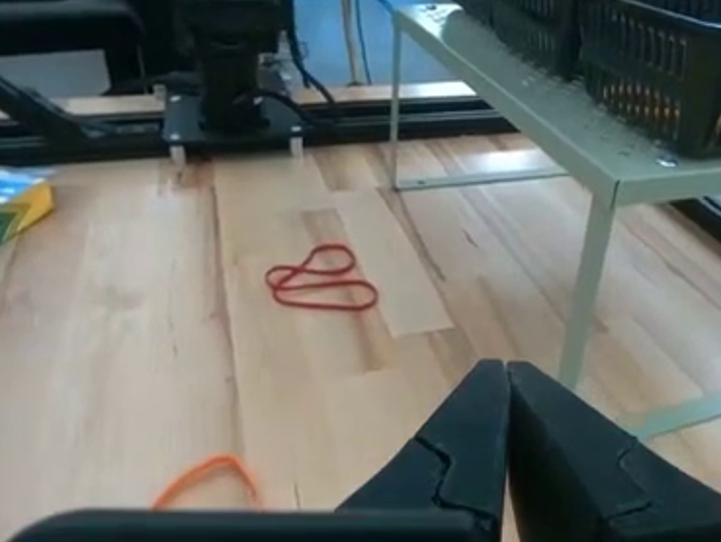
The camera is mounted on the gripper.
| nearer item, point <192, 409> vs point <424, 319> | point <192, 409> |
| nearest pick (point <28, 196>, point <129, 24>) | point <28, 196> |
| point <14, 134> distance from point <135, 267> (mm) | 250 |
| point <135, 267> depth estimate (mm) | 463 |
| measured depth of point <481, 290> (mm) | 432 |
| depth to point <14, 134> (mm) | 619 |
